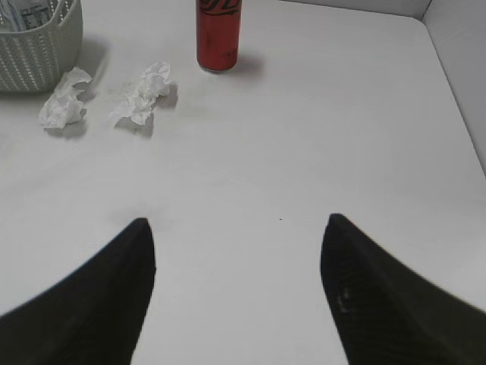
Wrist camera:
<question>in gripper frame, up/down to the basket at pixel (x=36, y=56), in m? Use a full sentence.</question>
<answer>On the wrist cam picture, the basket is away from where the fingers aim, vertically, by 0.015 m up.</answer>
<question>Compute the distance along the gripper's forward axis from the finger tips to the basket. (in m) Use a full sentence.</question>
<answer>The forward distance from the fingertips along the approach axis to the basket is 0.327 m.</answer>
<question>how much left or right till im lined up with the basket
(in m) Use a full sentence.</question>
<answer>With respect to the gripper tips, the lateral displacement of the basket is 0.215 m left.</answer>
